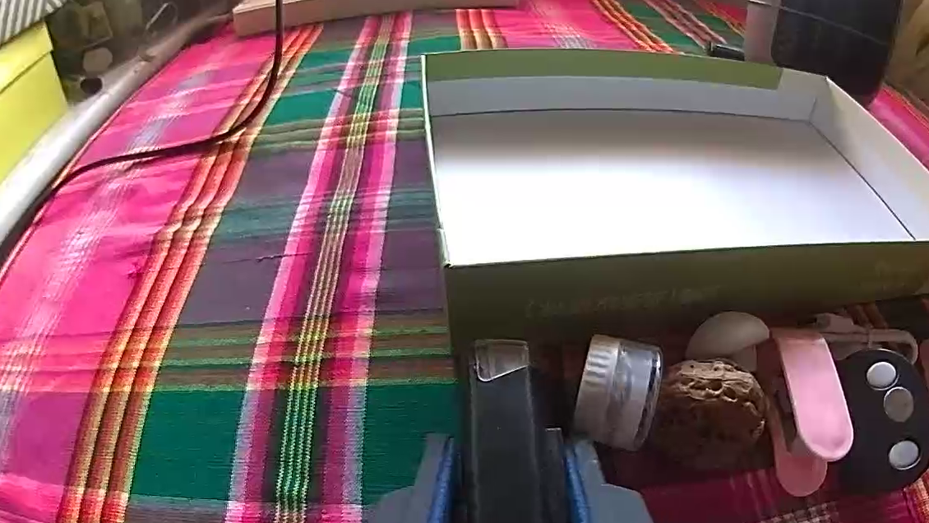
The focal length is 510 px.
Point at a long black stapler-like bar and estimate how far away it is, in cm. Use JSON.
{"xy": [503, 460], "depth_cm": 10.5}
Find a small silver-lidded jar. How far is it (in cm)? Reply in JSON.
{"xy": [618, 390], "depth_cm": 11.6}
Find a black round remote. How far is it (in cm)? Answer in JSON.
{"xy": [887, 418], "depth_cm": 11.7}
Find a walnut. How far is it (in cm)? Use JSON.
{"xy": [709, 414], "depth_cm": 11.5}
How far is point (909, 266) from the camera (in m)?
0.151
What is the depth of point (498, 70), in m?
0.222
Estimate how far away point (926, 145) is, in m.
0.291
